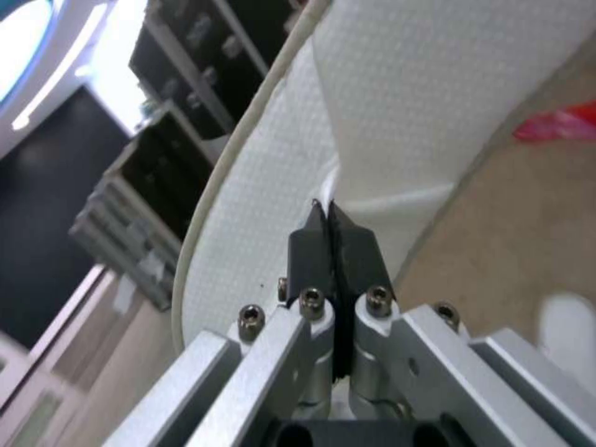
**Check whether the distance from the camera to the spot at pixel 591,235 exceeds 30 cm.**
Yep

**Tell me the distance between the camera and the spot at pixel 488,256. (Unit: cm)**
67.8 cm

**Looking at this photo, what's the depth of the spot at pixel 582,111 (cm)?**
67.3 cm

**Order the spot at pixel 513,169 and the spot at pixel 264,31 by distance to the camera: which is closest?**
The spot at pixel 513,169

